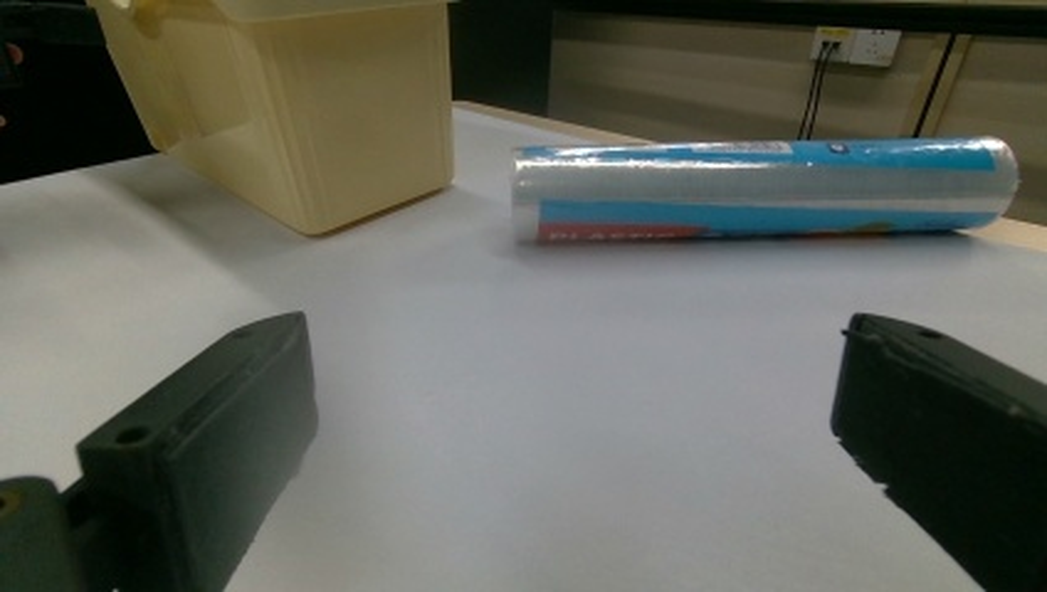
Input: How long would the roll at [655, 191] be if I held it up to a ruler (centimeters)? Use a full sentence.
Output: The overall length of the roll at [655, 191] works out to 30.7 centimeters.
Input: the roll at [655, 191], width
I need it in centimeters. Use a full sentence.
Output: The physical width of the roll at [655, 191] comes out to 5.6 centimeters.
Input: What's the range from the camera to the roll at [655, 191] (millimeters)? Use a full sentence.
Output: The roll at [655, 191] is at a depth of 322 millimeters.
